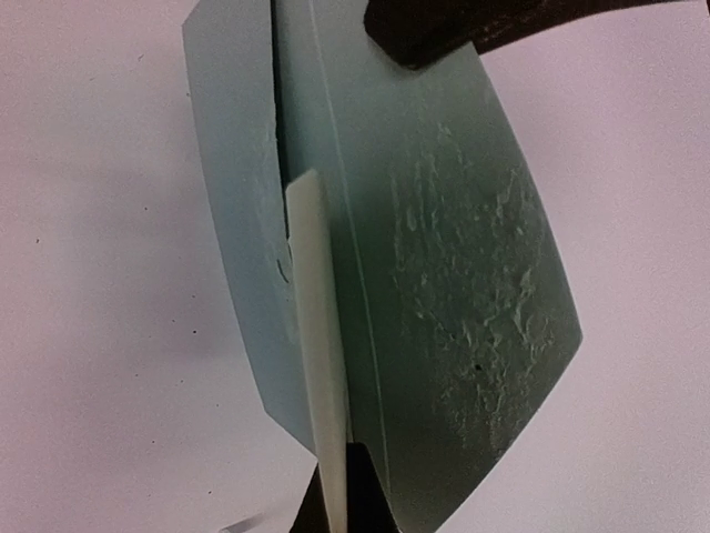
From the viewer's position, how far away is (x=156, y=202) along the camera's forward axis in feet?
1.020

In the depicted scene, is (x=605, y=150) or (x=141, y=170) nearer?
(x=141, y=170)

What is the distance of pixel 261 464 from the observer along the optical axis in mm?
416

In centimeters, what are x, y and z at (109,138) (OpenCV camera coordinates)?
(-20.2, -11.0, 26.8)

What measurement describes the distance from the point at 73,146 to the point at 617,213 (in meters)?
0.606

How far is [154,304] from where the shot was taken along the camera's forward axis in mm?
313

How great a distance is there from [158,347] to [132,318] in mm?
37

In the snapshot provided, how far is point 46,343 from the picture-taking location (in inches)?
9.16

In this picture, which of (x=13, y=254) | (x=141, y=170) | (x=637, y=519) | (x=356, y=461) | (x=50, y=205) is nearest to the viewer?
(x=356, y=461)

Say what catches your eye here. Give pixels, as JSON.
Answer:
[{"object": "cream letter", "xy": [320, 333]}]

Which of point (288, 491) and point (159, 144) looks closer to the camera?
point (159, 144)

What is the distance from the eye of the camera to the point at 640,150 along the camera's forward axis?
394 millimetres

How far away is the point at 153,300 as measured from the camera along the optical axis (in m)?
0.313

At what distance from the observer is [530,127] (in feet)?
1.617

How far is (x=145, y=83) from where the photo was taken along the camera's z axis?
287 millimetres

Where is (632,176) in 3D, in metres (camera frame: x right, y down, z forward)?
(0.382, -0.122, 0.402)

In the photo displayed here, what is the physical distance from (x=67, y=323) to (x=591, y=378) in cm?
59.3

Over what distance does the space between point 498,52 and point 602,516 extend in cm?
73.4
